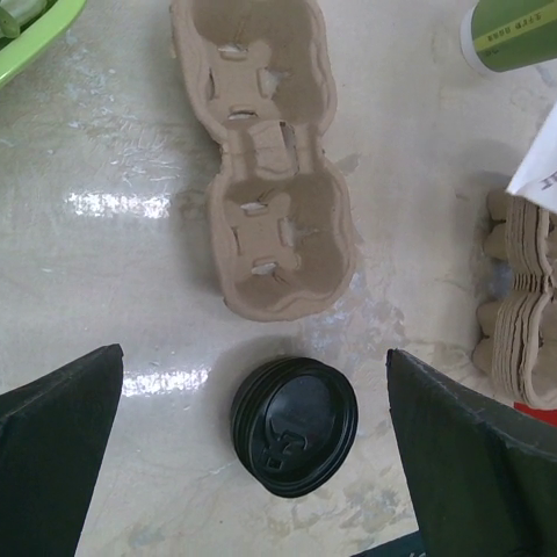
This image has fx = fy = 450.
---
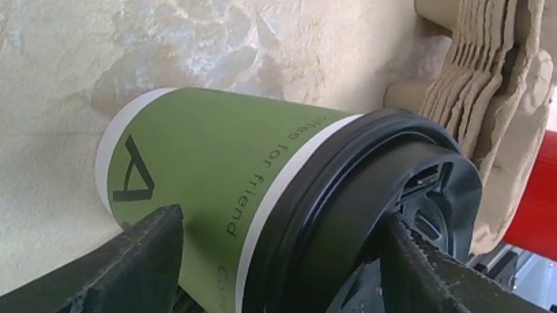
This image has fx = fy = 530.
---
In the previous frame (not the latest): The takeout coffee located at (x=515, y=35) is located 364 mm from the end effector's fingertips.
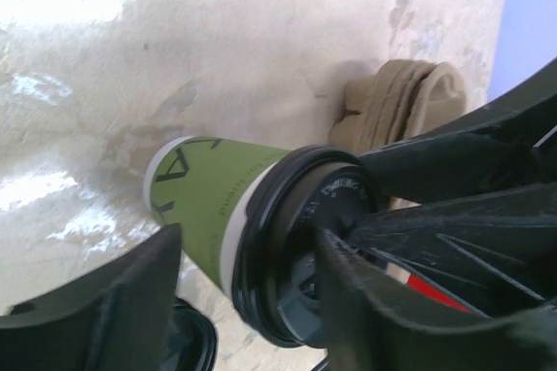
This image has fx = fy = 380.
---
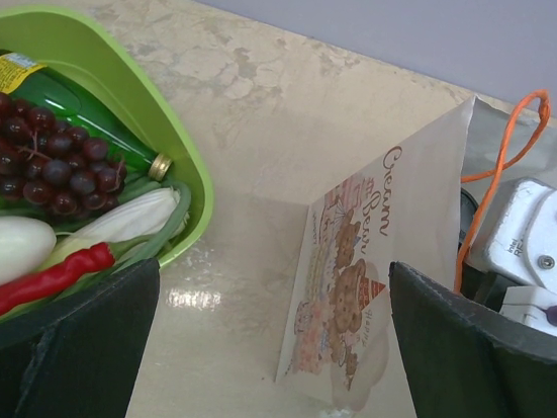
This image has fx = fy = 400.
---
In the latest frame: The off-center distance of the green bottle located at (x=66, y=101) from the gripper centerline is 204 mm left.
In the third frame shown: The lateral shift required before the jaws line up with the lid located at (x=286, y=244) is 15 mm right.
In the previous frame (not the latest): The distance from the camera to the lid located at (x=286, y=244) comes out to 135 mm.
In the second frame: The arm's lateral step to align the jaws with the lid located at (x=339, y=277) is 15 mm right.
